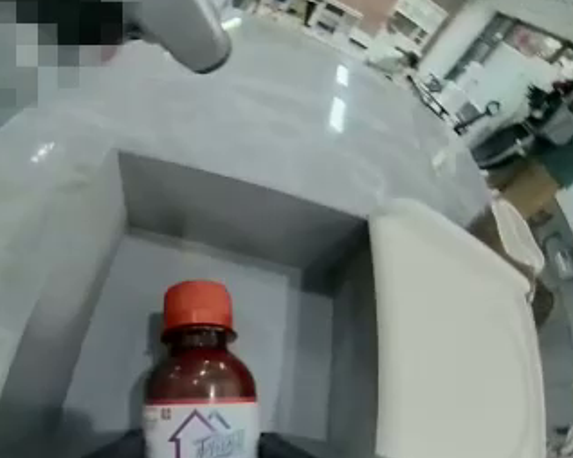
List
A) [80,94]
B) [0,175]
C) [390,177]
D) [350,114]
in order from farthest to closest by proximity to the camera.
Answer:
[350,114] → [390,177] → [80,94] → [0,175]

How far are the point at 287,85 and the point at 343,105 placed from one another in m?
0.086

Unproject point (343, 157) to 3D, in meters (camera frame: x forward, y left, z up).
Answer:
(0.305, -0.061, 0.075)

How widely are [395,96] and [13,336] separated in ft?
2.307

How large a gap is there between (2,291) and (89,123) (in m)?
0.153

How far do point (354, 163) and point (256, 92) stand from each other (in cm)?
13.3

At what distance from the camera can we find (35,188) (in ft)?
0.437

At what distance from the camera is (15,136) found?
0.148m

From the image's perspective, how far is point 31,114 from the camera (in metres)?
0.167

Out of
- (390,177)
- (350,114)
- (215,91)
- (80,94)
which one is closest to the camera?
(80,94)

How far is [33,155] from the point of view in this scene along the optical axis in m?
0.146

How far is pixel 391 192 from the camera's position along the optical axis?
1.027ft

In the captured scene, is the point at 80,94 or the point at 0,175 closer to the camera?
the point at 0,175

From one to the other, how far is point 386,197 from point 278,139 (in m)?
0.124

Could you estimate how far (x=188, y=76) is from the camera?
28.3 centimetres

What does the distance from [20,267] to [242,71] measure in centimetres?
33.6

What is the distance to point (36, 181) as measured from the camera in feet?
0.448

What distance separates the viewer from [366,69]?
0.628 meters

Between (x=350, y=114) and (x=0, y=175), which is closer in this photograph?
(x=0, y=175)

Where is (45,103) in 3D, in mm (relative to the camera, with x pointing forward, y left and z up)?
(180, 197, 127)

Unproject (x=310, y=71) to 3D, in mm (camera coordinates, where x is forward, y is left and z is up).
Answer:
(444, -48, 252)

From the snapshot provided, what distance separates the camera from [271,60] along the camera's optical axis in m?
0.407

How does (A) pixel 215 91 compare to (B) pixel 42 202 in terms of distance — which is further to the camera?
(A) pixel 215 91
